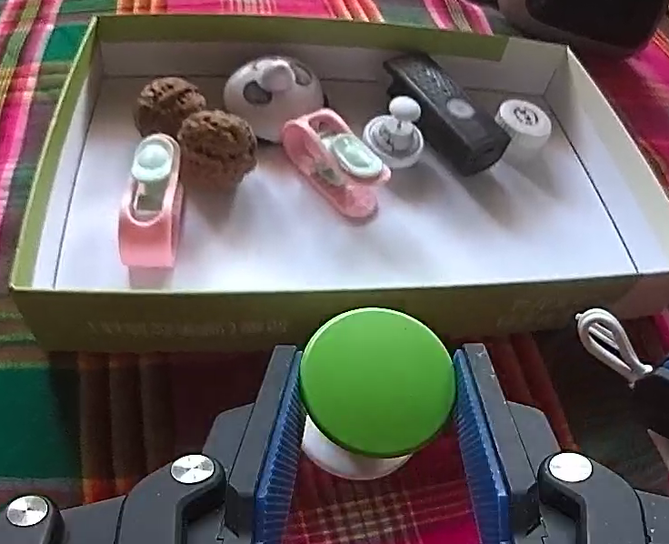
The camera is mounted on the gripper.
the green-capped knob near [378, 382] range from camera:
11.2 centimeters
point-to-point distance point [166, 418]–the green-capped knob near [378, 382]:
8.1 centimeters
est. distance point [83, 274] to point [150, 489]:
12.3 centimeters
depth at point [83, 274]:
18.1 centimeters
